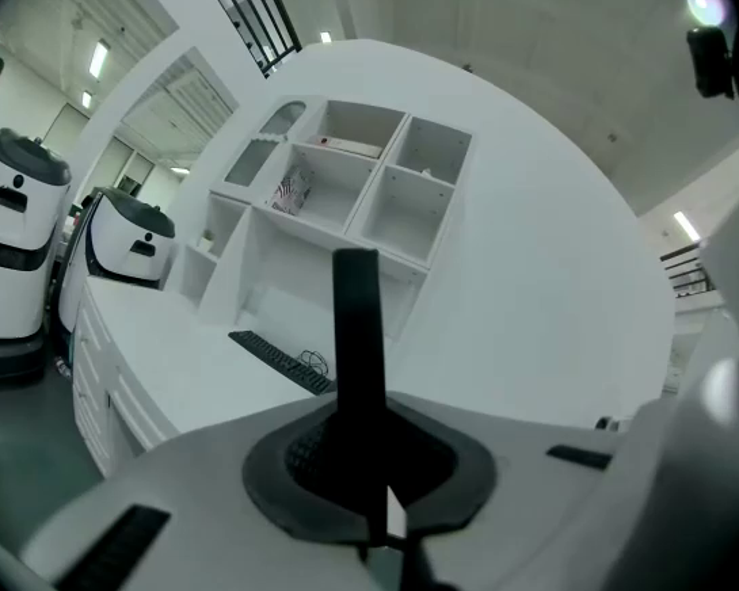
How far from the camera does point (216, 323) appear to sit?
749 millimetres

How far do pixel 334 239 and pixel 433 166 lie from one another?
2.190ft

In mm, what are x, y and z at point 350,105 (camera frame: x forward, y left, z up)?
(732, 82, 879)

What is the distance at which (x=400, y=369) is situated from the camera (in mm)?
813

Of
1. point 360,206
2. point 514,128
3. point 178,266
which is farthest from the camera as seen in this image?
point 514,128

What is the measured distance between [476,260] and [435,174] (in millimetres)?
468

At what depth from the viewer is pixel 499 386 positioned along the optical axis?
0.754 metres

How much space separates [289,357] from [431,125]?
113.3 centimetres

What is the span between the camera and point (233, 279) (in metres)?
0.762

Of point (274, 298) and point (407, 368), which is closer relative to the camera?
point (407, 368)

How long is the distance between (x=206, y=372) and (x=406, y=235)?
87.8 centimetres

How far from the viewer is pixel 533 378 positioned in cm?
73.7

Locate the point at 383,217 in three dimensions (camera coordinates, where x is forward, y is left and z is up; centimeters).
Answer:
(88.5, -6.2, 35.2)

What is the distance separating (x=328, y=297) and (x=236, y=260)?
421 millimetres

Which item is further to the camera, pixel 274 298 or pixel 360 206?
pixel 274 298

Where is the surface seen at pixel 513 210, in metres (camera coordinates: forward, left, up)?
(0.837, -0.700, 0.407)

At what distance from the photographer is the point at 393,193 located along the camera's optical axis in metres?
0.802

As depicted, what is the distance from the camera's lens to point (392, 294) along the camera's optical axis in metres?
0.865

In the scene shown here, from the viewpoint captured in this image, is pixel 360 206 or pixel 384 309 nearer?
pixel 360 206

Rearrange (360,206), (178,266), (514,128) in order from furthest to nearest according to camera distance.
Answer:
(514,128), (178,266), (360,206)

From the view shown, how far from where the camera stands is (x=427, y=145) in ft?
2.634

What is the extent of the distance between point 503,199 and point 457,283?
0.506m

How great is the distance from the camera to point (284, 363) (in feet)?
2.326
